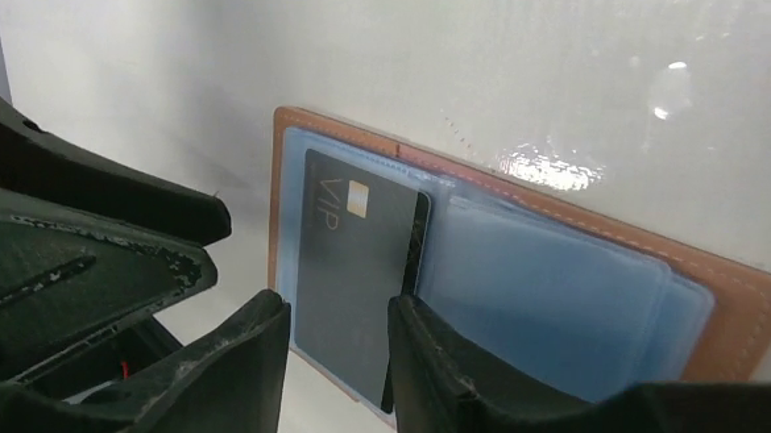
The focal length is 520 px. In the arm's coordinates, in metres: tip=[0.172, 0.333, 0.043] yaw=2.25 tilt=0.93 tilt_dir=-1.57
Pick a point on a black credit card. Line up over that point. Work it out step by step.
Black credit card: at (365, 223)
Spot straight below the gripper: (401, 277)
Offset right in the picture ≈ -0.016 m
Offset up in the picture ≈ 0.015 m
Picture right, in the arm's axes = (cos(yaw), sin(yaw)) = (cos(2.25), sin(2.25)) = (-0.628, 0.778)
Picture up, in the arm's axes = (-sin(yaw), cos(yaw)) = (-0.778, -0.628)
Move = offset right * picture right + offset up * picture up = -0.016 * (-0.628, 0.778) + 0.015 * (-0.778, -0.628) = (-0.002, -0.022) m
Goal = tip + move = (0.172, 0.333) + (-0.002, -0.022) = (0.170, 0.311) m
Distance to move = sqrt((-0.002)^2 + (-0.022)^2) = 0.022 m
Lined up to begin with (within 0.02 m)? 0.022 >= 0.02, so no
